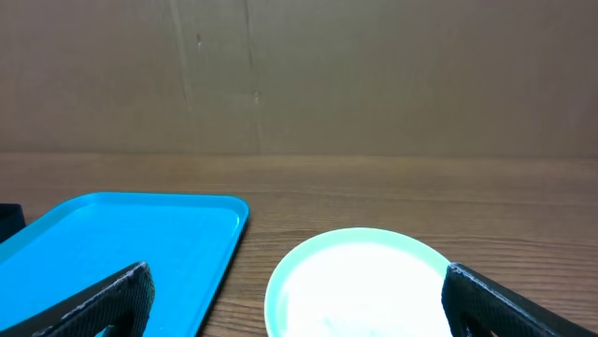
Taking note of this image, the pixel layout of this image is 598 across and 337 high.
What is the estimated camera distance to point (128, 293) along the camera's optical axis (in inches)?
3.20

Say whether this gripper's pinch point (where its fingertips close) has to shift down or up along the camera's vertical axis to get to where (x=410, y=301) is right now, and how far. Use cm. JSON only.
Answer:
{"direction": "down", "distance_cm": 9.6}

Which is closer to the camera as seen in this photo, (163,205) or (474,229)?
(474,229)

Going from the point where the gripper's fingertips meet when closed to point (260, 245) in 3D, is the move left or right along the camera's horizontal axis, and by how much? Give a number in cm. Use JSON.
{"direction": "left", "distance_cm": 4.6}

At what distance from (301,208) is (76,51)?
0.571 m

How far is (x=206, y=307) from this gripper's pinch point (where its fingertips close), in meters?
0.234

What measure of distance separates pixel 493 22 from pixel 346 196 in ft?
1.244

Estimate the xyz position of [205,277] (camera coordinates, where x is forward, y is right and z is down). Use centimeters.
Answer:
(33.9, -10.2, 12.3)

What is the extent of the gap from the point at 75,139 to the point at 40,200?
0.248 meters

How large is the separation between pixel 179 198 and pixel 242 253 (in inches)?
6.37

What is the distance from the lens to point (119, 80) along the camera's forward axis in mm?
631

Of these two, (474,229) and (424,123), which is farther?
(424,123)

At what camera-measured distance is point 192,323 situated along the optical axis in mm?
280

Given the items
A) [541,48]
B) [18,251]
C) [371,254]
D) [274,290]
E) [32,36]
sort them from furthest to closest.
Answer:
[32,36] > [541,48] > [18,251] > [371,254] > [274,290]

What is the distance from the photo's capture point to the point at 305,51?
558 mm

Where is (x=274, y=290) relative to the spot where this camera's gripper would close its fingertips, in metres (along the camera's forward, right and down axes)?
(0.200, -0.021, 0.085)

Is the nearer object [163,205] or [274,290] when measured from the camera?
[274,290]

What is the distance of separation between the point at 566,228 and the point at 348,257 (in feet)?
0.978

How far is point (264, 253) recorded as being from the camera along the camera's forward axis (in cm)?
37.5

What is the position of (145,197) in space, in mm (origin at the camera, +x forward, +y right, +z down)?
(482, -241, 47)

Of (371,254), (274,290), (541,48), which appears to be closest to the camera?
(274,290)

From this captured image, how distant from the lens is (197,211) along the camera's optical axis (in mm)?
458

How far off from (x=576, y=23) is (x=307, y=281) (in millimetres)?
587

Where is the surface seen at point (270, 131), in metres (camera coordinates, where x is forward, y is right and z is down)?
(0.633, -0.054, -0.075)

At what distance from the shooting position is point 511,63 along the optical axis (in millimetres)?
521

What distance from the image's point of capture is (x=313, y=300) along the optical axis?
29.8cm

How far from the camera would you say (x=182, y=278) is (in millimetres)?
338
